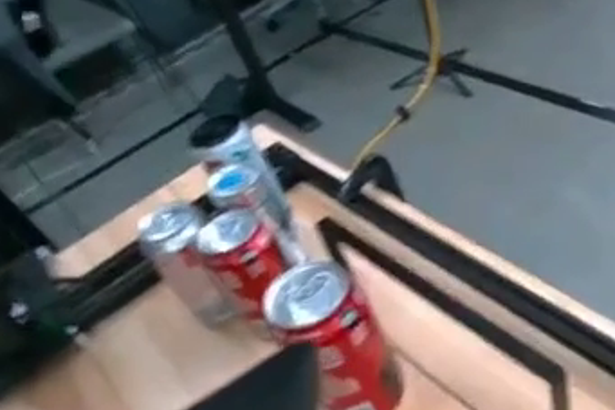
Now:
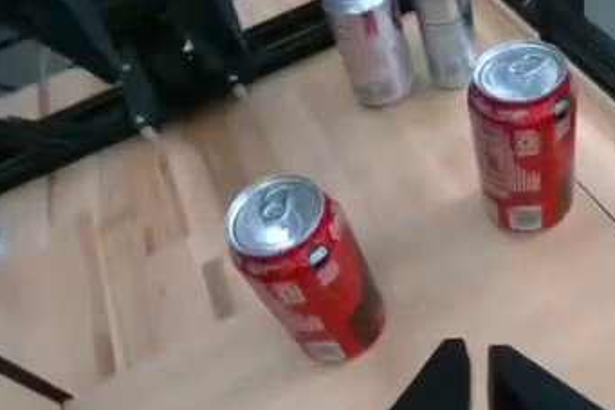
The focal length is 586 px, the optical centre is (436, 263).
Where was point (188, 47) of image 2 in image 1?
[18, 311]
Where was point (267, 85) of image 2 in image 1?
[110, 326]
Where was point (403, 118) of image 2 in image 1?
[246, 330]
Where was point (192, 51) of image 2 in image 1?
[24, 313]
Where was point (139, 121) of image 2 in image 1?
out of view
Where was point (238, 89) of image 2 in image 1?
[80, 337]
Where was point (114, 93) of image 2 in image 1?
out of view
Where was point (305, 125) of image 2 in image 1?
[152, 359]
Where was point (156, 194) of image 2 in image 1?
out of view
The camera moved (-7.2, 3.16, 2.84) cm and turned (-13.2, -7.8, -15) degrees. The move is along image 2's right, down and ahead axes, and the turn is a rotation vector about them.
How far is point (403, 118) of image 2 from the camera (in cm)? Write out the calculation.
Same point in image 1: (246, 330)
Lens distortion: small
With the camera's turn undone = (246, 330) rotated by (13.2, 7.8, 15) degrees = (336, 156)
Shift in x = 336 - 403 = -67 px
Pixels from centre = 336 - 436 = -100 px
Depth = (focal length × move right - pixels from centre × move ahead) / shift = (586 × (-7.2) - (-100) × 2.84) / (-67) = (-4219.2 - (-284)) / (-67) = -3935.2 / (-67) = 58.7 cm
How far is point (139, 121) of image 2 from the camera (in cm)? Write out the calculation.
Same point in image 1: out of view, so can't triangulate
Estimated depth ≈ 61.1 cm
